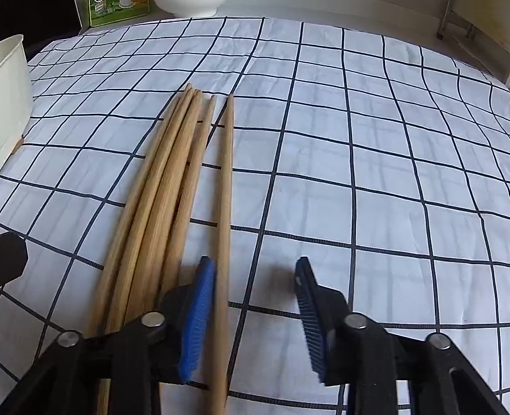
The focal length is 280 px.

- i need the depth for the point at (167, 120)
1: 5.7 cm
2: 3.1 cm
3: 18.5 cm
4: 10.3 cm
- 3
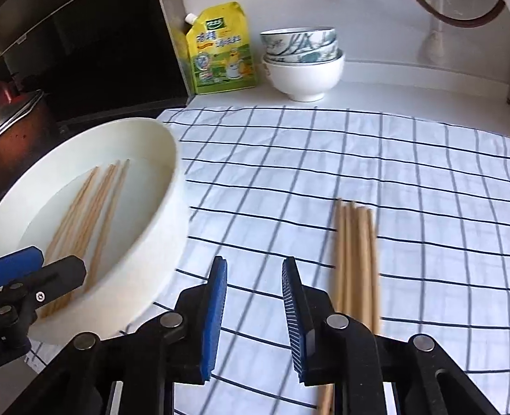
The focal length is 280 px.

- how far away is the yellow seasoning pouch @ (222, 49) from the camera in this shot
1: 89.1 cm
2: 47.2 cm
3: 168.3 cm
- 2
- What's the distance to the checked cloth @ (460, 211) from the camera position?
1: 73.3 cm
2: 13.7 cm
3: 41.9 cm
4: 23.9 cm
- 4
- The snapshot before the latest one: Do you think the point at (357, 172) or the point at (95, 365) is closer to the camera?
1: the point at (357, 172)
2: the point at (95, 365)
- 2
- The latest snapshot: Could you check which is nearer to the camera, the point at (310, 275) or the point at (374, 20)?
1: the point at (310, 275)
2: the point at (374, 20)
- 1
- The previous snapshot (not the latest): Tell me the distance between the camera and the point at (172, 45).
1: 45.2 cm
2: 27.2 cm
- 2
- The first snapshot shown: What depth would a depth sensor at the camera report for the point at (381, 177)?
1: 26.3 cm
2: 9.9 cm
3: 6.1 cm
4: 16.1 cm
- 4
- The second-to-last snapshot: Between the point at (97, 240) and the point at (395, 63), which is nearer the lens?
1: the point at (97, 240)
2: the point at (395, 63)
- 1
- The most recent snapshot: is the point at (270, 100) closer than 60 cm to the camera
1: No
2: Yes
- 2
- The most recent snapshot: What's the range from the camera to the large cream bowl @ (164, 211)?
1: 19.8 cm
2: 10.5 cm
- 1
